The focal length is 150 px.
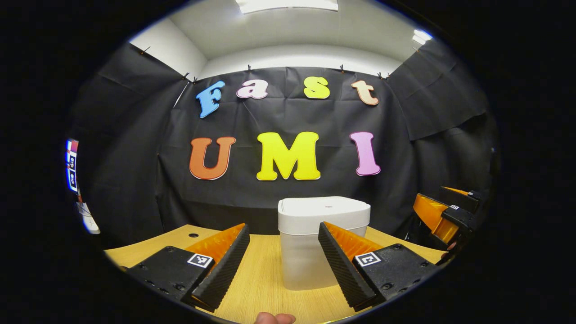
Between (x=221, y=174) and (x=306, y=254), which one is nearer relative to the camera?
(x=306, y=254)

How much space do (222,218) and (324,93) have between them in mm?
1064

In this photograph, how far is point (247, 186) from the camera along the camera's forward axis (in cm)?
71.8

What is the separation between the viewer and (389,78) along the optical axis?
2.429 feet

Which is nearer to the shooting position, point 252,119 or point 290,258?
point 290,258

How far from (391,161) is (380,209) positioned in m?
0.316

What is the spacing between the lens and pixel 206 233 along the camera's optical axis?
22.14 inches

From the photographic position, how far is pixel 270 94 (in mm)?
821

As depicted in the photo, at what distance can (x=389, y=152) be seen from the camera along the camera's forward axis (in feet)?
2.289

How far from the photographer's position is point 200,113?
787 mm

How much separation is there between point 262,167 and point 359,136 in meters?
0.586

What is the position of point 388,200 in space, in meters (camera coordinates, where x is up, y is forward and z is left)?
(-0.227, 0.636, -0.576)

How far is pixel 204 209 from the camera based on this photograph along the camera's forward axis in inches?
26.18

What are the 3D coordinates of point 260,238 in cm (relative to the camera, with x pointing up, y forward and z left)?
(-39.8, 59.2, 12.2)

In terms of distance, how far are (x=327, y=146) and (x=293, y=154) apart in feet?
0.647

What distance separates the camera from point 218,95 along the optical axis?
0.801 metres

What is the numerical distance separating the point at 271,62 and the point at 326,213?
4.082 feet

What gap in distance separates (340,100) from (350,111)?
0.112 m

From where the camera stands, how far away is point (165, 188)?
628 mm

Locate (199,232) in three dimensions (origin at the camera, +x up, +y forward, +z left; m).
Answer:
(-0.391, 0.554, 0.437)

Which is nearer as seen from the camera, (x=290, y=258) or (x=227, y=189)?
(x=290, y=258)
